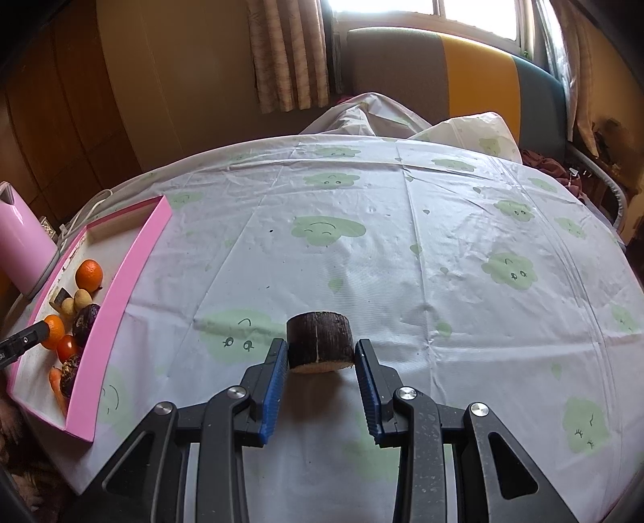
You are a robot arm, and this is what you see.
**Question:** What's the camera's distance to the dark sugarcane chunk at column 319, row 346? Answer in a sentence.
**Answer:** The scene depth at the dark sugarcane chunk at column 319, row 346 is 11.5 centimetres.

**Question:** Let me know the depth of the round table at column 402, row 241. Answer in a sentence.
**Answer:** Looking through the camera, the round table at column 402, row 241 is about 20.6 centimetres away.

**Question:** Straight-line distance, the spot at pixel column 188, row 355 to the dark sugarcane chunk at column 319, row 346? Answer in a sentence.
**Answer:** The segment joining the spot at pixel column 188, row 355 and the dark sugarcane chunk at column 319, row 346 has a length of 10.1 centimetres.

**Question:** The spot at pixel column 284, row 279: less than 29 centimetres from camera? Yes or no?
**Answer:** yes

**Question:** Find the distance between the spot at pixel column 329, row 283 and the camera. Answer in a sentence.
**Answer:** From the viewpoint of this photo, the spot at pixel column 329, row 283 is 18.3 centimetres away.

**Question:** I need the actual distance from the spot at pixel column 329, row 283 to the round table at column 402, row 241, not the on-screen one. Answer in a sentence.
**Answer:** From the spot at pixel column 329, row 283 to the round table at column 402, row 241 it is 7.8 centimetres.

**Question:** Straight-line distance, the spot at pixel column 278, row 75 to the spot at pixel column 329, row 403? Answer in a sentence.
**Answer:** The distance separating the spot at pixel column 278, row 75 and the spot at pixel column 329, row 403 is roughly 108.8 centimetres.

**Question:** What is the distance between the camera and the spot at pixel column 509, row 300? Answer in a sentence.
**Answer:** The range from the camera to the spot at pixel column 509, row 300 is 15.2 centimetres.

